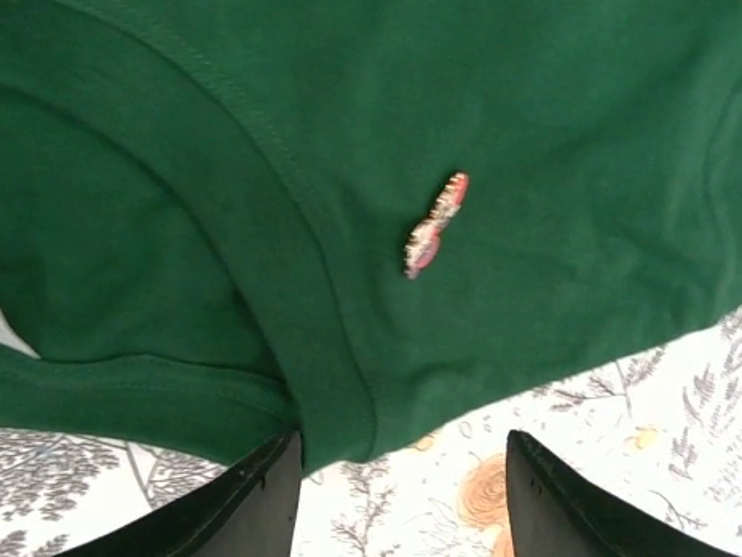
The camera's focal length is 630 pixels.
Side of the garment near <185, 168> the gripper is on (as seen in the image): right
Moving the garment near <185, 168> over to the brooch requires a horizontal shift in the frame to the right.
